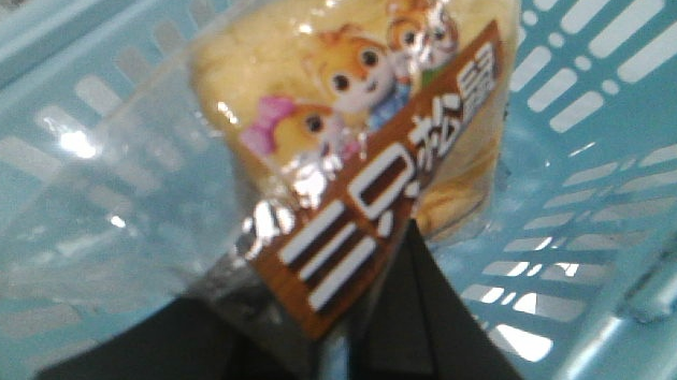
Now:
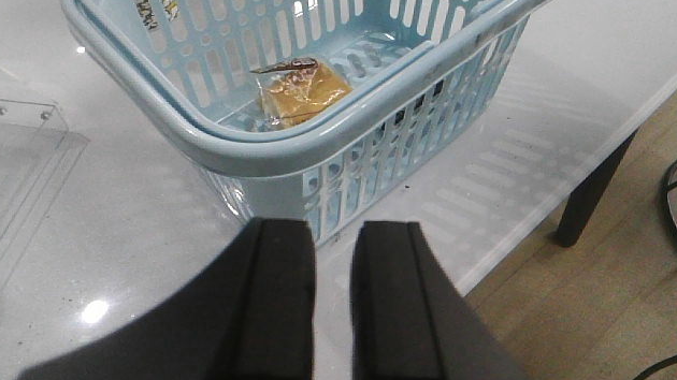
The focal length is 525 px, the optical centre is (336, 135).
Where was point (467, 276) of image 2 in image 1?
out of view
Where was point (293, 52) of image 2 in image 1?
hidden
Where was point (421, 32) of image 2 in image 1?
hidden
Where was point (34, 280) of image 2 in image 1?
out of view
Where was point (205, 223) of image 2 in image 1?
hidden
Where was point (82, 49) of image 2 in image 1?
out of view
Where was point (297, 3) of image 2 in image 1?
hidden
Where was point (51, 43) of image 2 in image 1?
out of view
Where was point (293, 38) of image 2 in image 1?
hidden
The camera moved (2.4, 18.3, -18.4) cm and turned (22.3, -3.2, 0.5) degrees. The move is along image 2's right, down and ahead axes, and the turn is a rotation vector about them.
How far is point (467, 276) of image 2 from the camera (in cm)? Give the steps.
Same point in image 1: out of view, so can't triangulate
Depth by eye ~ 39.8 cm
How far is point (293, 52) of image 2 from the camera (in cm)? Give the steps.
Same point in image 1: hidden, so can't triangulate
Depth by eye ~ 53.0 cm
